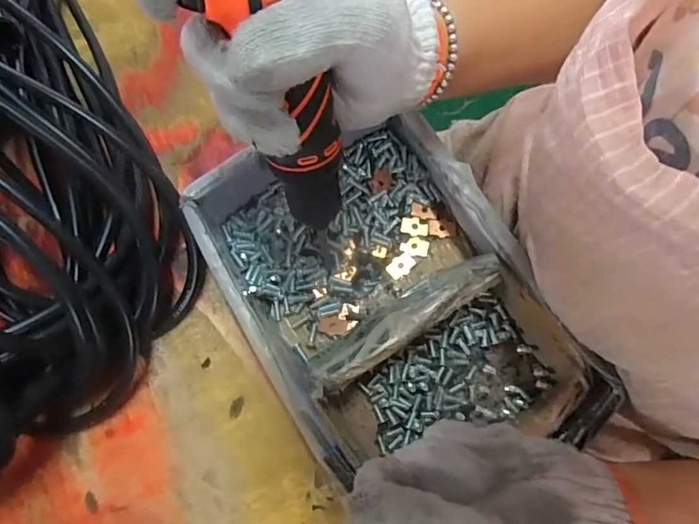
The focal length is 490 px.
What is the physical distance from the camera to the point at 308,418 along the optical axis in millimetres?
283

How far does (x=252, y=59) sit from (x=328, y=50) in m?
0.028

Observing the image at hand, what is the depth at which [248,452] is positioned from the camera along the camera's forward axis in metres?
0.331

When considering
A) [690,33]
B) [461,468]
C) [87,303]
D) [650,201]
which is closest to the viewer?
[650,201]

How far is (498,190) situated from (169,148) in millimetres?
264

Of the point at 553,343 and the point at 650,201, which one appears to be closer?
the point at 650,201

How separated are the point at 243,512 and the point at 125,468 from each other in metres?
0.085

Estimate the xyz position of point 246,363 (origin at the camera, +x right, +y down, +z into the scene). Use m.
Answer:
(-0.073, 0.072, 0.347)

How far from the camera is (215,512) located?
323mm

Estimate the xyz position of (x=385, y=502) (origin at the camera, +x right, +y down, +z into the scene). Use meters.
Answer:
(0.016, 0.104, 0.212)

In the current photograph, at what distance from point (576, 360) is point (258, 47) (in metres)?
0.254

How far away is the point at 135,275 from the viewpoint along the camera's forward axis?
1.089ft

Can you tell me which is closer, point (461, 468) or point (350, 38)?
point (350, 38)

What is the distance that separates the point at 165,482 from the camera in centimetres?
32.8

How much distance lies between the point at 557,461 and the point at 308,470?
16.3cm

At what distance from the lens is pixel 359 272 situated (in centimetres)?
35.5

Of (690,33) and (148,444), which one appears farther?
(148,444)

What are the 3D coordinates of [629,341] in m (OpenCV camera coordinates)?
(0.133, 0.038, 0.232)

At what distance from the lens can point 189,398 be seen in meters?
0.339

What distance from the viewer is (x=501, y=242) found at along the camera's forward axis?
0.311m

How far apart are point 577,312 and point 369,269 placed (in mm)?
146

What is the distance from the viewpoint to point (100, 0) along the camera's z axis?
1.359 ft

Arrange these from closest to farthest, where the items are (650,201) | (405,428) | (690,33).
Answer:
1. (650,201)
2. (690,33)
3. (405,428)
